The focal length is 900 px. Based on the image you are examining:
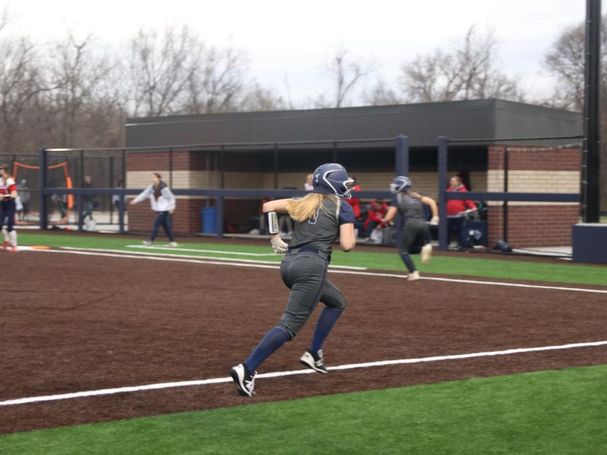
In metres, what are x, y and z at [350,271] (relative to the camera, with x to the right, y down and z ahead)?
(0.88, 0.82, 16.75)

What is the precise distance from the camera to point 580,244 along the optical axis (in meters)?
18.9

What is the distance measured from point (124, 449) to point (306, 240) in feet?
7.55

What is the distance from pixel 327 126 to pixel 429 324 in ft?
56.5

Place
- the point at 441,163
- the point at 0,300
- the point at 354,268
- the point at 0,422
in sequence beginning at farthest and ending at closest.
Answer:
the point at 441,163 → the point at 354,268 → the point at 0,300 → the point at 0,422

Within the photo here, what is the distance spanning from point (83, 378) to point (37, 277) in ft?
27.6

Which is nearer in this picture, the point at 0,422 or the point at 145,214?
the point at 0,422

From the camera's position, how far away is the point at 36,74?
185ft

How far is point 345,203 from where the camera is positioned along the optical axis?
23.7 ft

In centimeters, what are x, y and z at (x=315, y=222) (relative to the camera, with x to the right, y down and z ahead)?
(9, -4, 704)

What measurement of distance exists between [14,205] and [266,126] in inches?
395

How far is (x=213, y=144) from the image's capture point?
28.4 m

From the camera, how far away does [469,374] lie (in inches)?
299

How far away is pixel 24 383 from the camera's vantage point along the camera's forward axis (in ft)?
23.8

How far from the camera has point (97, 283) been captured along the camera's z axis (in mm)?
14518

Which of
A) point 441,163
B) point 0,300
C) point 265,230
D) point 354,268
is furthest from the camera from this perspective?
point 265,230

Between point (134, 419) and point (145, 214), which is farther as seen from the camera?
point (145, 214)

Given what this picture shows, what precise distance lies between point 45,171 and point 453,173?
13.8m

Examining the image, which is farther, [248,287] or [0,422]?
[248,287]

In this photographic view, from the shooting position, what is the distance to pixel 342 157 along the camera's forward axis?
29702mm

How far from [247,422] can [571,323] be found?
5.65 meters

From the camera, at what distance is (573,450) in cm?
543

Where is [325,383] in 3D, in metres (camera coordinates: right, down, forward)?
(0.18, 1.26, 7.27)
